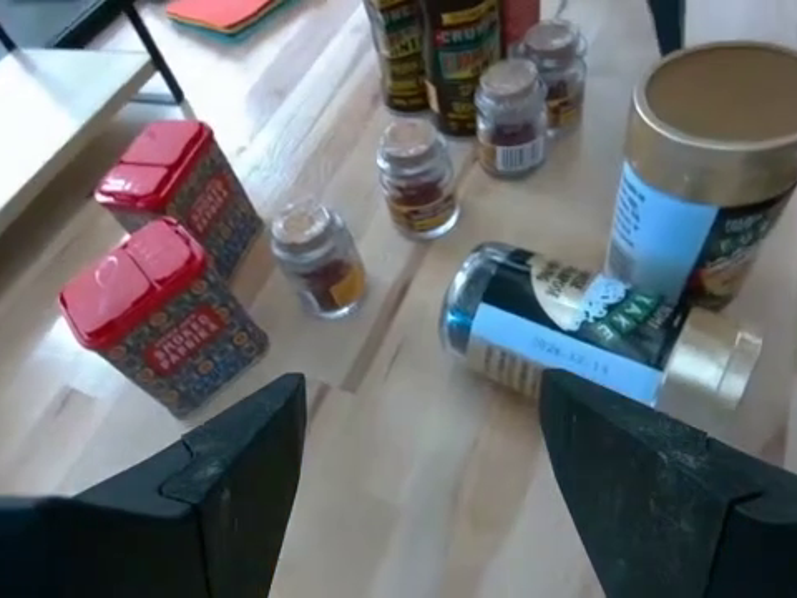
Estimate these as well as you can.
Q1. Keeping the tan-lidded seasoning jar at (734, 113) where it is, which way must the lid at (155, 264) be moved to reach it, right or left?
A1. right

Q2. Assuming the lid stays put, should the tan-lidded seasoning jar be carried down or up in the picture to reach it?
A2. down

